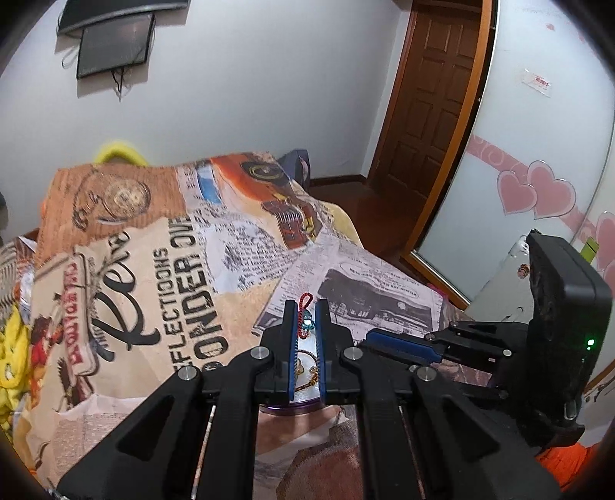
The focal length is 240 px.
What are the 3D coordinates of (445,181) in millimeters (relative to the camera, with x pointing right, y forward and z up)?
(689, 1008, 333)

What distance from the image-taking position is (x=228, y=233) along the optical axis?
375 millimetres

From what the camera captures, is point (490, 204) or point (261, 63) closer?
point (490, 204)

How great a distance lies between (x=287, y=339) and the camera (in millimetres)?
90

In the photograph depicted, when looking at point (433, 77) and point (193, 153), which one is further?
point (433, 77)

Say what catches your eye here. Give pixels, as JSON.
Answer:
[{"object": "red cord bracelet", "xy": [306, 322]}]

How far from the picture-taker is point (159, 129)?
3.226 ft

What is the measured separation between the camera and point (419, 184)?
1749 millimetres

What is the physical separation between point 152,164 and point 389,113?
6.188 ft

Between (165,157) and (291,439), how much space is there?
141.9 cm

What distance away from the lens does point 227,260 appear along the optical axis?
1.065 feet

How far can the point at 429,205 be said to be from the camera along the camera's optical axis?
1120 mm

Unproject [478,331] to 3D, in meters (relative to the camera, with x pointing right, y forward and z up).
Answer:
(0.126, 0.134, -0.062)

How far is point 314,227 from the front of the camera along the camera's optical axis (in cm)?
49.0

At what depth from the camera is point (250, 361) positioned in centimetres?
7.4

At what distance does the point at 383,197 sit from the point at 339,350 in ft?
7.221

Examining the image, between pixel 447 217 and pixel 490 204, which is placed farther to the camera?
pixel 447 217

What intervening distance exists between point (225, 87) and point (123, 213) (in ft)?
3.502
